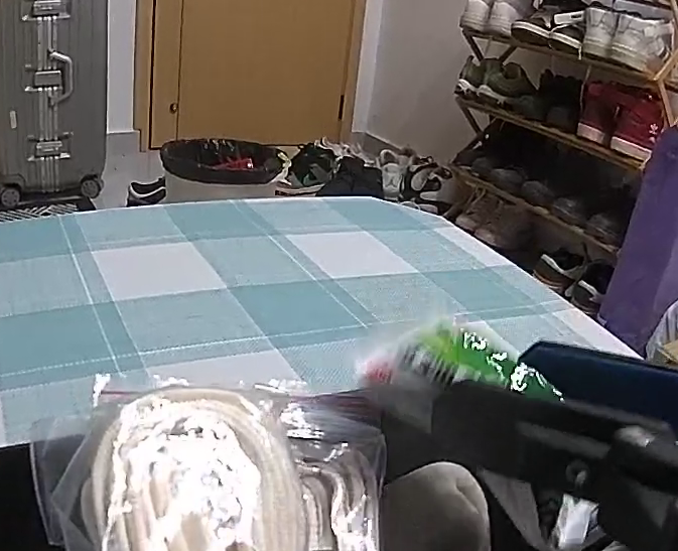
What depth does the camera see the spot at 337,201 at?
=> Maybe 0.59 m.
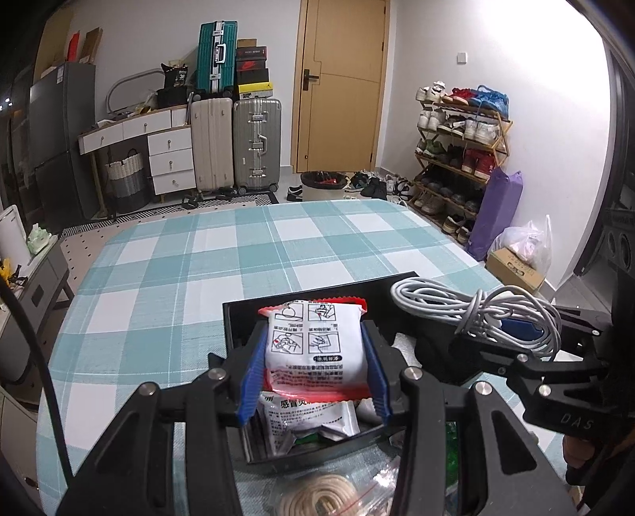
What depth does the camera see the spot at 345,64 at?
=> Maybe 1.76 m.
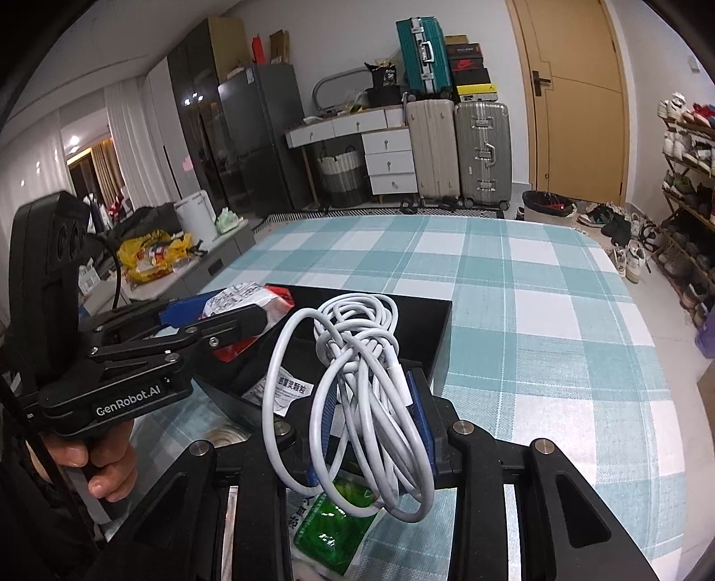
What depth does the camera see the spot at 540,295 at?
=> Maybe 0.29 m.
